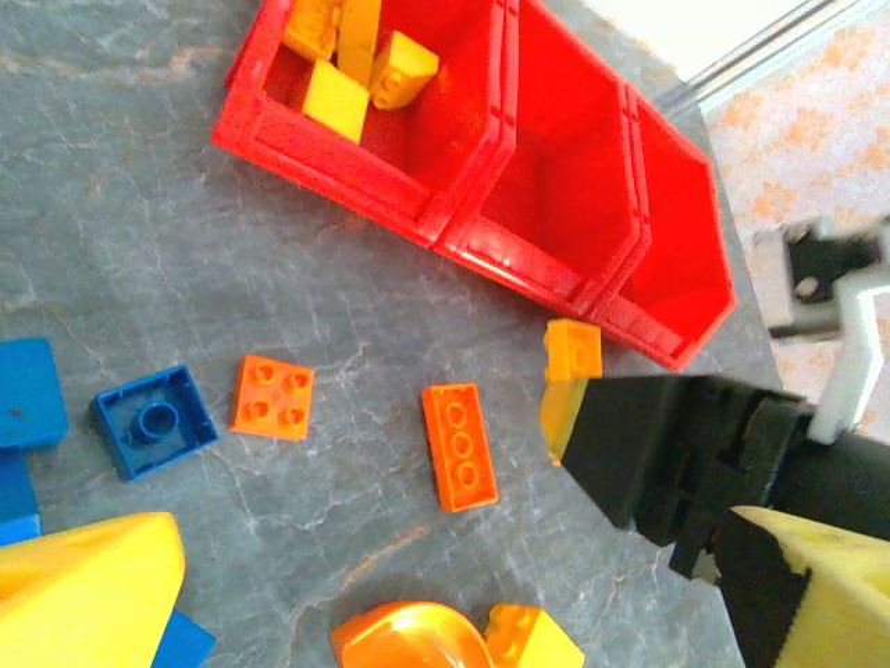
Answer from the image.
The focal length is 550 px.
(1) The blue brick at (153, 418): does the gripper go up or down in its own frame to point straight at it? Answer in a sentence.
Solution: For pointing at the blue brick at (153, 418), the required vertical shift in the gripper's frame is down.
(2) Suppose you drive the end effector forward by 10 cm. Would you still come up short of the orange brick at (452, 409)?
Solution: yep
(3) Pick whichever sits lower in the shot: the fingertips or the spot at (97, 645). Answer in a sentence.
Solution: In the shot, the spot at (97, 645) appears lower than the fingertips.
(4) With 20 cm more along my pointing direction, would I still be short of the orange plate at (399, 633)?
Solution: nope
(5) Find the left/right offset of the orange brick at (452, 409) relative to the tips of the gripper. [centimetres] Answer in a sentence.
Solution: To line the gripper up with the orange brick at (452, 409), it needs to move 0.4 cm right.
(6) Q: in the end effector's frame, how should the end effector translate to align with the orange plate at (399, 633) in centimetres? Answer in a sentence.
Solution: Pointing the fingers straight at the orange plate at (399, 633) calls for a shift of 1.9 cm left and 15.0 cm down.
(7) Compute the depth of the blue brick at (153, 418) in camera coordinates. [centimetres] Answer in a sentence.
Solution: From the lens, the blue brick at (153, 418) is about 19.9 cm away.
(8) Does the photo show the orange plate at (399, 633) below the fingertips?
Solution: Yep.
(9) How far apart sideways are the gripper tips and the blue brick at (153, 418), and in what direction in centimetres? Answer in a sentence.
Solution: I need to move sideways to line up with the blue brick at (153, 418), and the move is 10.7 cm left.
